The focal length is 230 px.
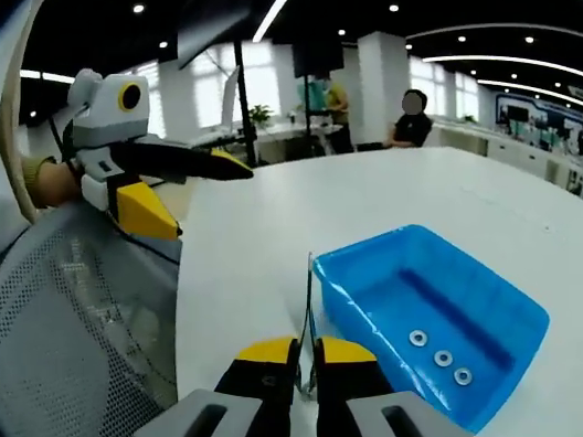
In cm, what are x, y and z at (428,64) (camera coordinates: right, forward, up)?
(327.2, 400.7, 381.6)

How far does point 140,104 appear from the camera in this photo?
0.545 feet

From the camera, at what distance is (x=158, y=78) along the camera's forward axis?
3121mm

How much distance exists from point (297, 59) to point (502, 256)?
2.056 meters

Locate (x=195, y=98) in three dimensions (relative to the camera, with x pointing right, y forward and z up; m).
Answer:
(-1.717, 3.491, 2.124)

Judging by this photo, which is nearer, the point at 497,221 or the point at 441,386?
the point at 441,386

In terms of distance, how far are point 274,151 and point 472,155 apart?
96.21 inches

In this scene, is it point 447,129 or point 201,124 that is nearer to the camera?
point 447,129

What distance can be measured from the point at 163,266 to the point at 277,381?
0.800ft

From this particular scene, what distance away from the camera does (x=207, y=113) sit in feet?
11.968

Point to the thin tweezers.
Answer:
(309,295)

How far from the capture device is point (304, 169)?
0.656 meters

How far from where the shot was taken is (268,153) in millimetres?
2984

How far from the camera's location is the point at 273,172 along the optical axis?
657 millimetres

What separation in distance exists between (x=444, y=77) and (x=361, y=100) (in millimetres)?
2713

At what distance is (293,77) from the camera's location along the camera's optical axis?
12.561 ft

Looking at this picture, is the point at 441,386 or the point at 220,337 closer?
the point at 441,386

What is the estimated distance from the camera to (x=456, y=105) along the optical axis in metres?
4.517
